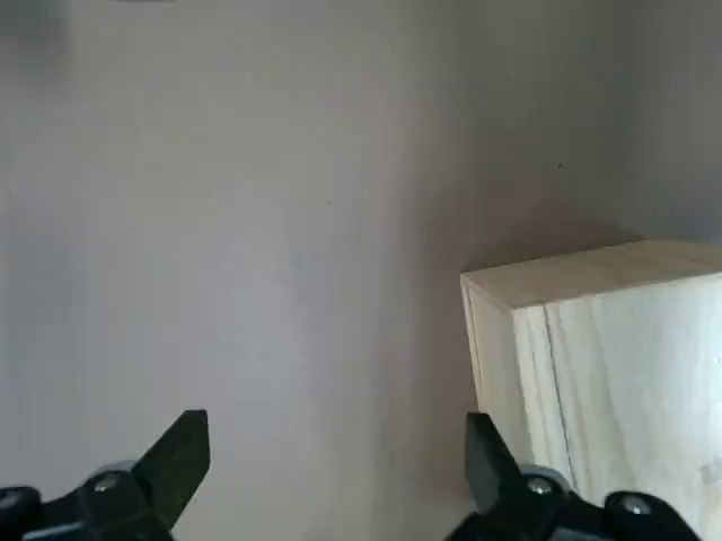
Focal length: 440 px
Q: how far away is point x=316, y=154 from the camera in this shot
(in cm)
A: 55.7 centimetres
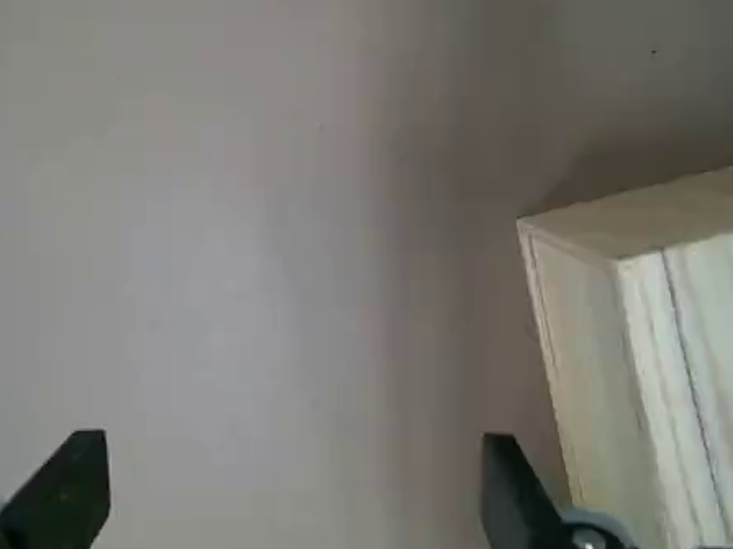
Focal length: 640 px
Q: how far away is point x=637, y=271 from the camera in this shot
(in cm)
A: 37.9 centimetres
